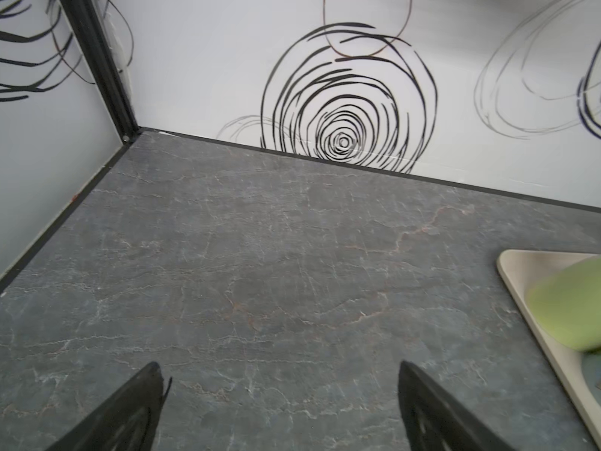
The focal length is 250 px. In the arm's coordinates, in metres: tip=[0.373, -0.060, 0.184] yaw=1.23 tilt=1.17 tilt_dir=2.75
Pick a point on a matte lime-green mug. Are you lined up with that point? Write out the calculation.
Matte lime-green mug: pixel (573, 303)
Where the gripper would land if it went straight down: (260, 419)
Offset right in the image ≈ 0.342 m
Offset up in the image ≈ 0.098 m
Image right, in the arm's axes = (cos(yaw), sin(yaw)) = (cos(1.23), sin(1.23)) = (0.334, 0.942)
Image up, in the arm's axes = (-sin(yaw), cos(yaw)) = (-0.942, 0.334)
Move = offset right * image right + offset up * image up = 0.342 * (0.334, 0.942) + 0.098 * (-0.942, 0.334) = (0.022, 0.355) m
New position = tip + move = (0.373, -0.060) + (0.022, 0.355) = (0.395, 0.295) m
Length of the move = sqrt(0.022^2 + 0.355^2) = 0.356 m
Lined up (within 0.02 m)? 0.356 >= 0.02, so no
